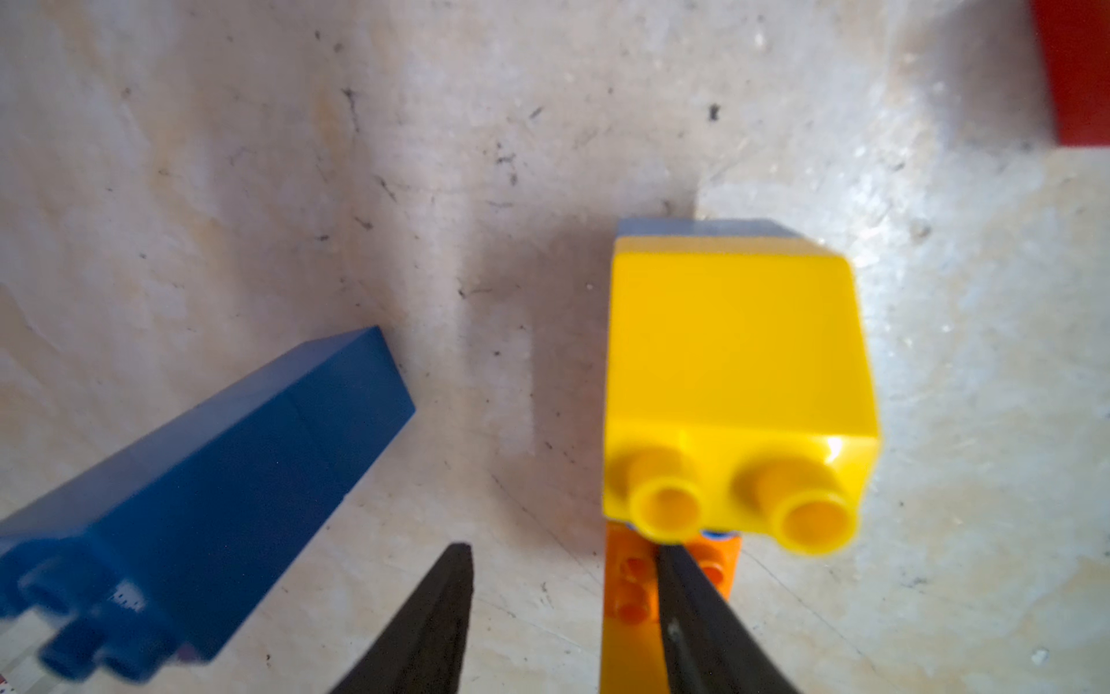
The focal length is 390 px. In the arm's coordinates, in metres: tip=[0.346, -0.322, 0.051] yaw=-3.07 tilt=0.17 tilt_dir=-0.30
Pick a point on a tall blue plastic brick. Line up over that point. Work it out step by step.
Tall blue plastic brick: at (152, 550)
Where the gripper would land: (580, 451)
Offset right in the picture ≈ -0.063 m
Offset up in the picture ≈ 0.030 m, after correcting for the viewing angle (in raw pixels, the point is below the landing spot)
Picture right, in the arm's axes = (cos(yaw), sin(yaw)) = (cos(-3.07), sin(-3.07)) = (-0.997, -0.072)
Picture up, in the arm's axes = (-sin(yaw), cos(yaw)) = (0.072, -0.997)
Move = offset right × picture right + offset up × picture up = -0.063 × (-0.997, -0.072) + 0.030 × (0.072, -0.997) = (0.065, -0.025) m
Goal = tip + move = (0.346, -0.322) + (0.065, -0.025) = (0.411, -0.347) m
Distance to move = √(0.065² + (-0.025)²) = 0.070 m
Lined up before the move (within 0.02 m)? 0.070 ≥ 0.02, so no
